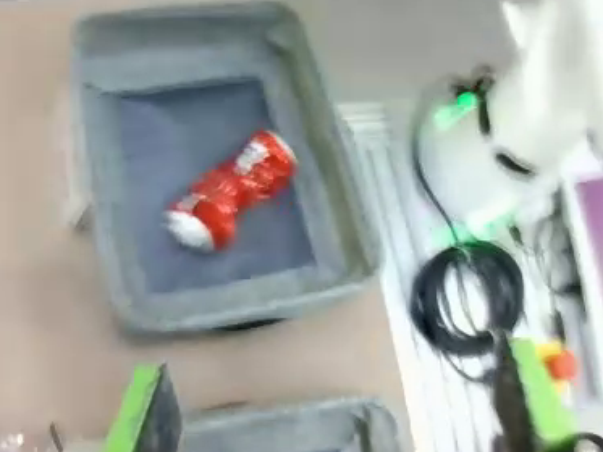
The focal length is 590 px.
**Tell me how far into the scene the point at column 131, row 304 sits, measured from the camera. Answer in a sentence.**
In this image, the depth of the point at column 131, row 304 is roughly 47.8 cm.

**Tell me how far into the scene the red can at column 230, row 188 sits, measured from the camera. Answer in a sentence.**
In this image, the depth of the red can at column 230, row 188 is roughly 50.5 cm.

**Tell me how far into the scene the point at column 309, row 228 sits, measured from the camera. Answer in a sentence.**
In this image, the depth of the point at column 309, row 228 is roughly 52.8 cm.

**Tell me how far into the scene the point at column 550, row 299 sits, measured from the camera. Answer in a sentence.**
In this image, the depth of the point at column 550, row 299 is roughly 76.3 cm.

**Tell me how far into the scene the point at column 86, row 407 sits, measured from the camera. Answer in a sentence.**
In this image, the depth of the point at column 86, row 407 is roughly 45.8 cm.

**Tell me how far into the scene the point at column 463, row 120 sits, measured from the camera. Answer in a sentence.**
In this image, the depth of the point at column 463, row 120 is roughly 68.5 cm.

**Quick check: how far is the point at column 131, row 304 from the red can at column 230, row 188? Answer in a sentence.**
The straight-line distance between the point at column 131, row 304 and the red can at column 230, row 188 is 13.2 cm.

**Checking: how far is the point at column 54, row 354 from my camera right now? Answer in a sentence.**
The estimated depth of the point at column 54, row 354 from the camera is 46.1 cm.

